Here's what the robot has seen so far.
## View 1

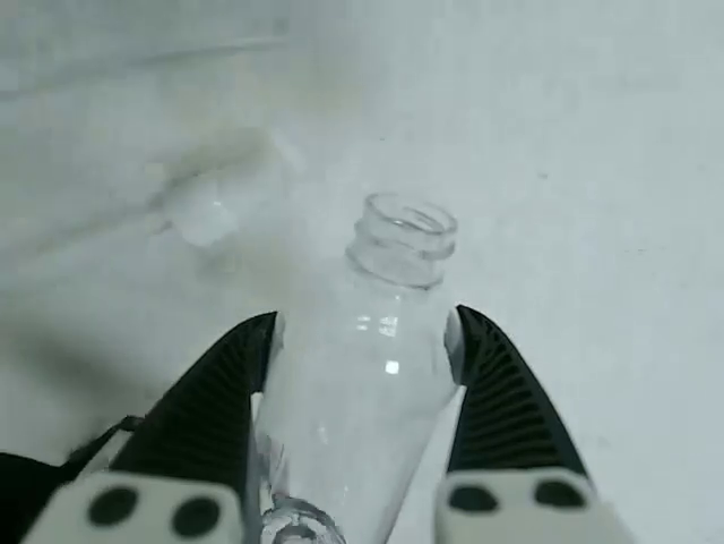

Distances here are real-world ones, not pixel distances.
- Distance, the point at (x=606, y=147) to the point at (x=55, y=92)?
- 7.5 in
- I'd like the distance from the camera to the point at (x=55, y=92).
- 7.0 in or so.
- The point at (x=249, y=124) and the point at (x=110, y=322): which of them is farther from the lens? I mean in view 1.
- The point at (x=110, y=322), I'd say.
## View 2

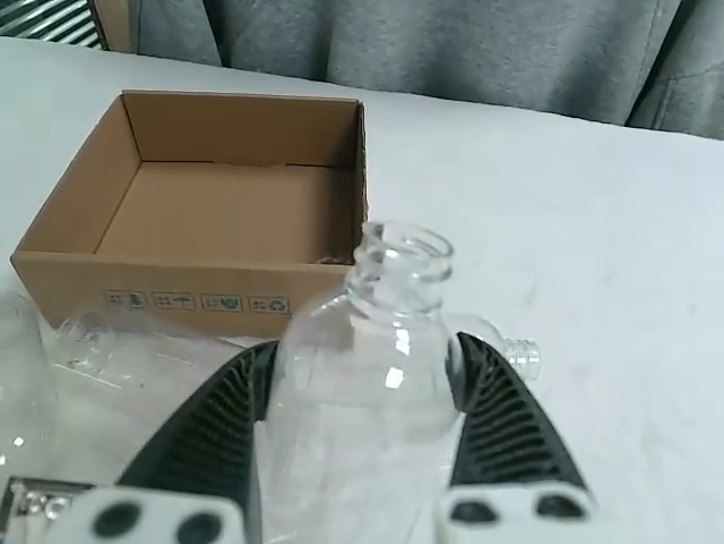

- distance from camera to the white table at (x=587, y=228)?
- The camera is 13.3 in from the white table at (x=587, y=228).
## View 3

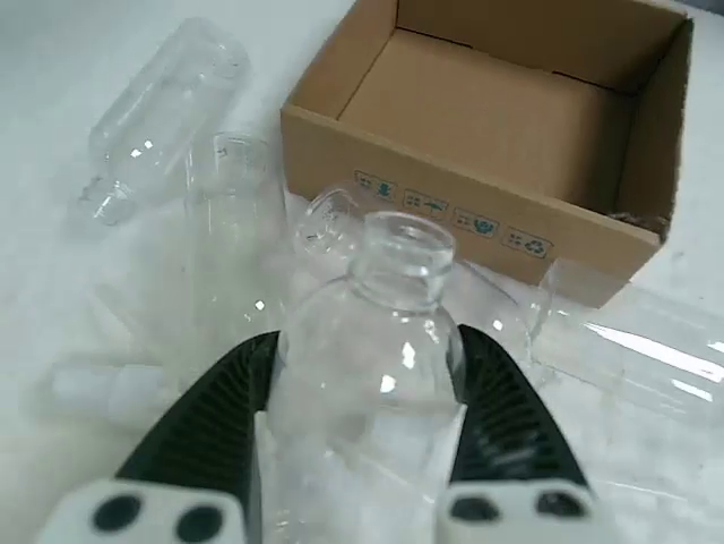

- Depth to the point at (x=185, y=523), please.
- Roughly 2.8 in from the viewpoint.
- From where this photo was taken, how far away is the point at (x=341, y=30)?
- 9.5 in or so.
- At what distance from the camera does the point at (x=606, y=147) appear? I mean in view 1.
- Looks like 6.7 in.
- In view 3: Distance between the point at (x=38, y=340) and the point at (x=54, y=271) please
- My estimate is 1.3 in.
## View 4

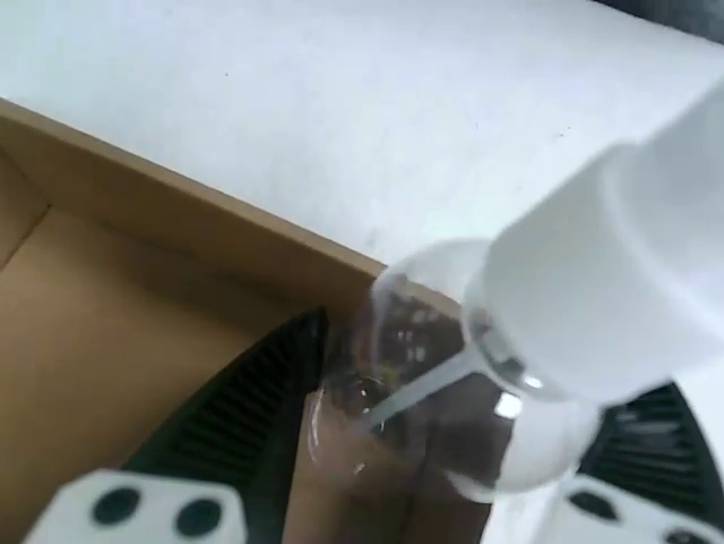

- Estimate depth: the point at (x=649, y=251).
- About 2.3 in from the camera.
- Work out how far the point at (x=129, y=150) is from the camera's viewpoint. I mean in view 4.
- 7.6 in from the camera.
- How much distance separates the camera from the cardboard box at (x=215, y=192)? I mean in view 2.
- 13.3 in or so.
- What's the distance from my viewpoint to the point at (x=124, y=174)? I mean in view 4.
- 5.4 in from the camera.
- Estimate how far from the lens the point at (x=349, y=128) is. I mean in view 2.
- 13.2 in.
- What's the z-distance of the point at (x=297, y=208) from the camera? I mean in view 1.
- 7.5 in or so.
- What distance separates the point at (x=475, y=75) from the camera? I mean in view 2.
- About 16.6 in from the camera.
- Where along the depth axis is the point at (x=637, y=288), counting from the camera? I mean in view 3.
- About 9.2 in.
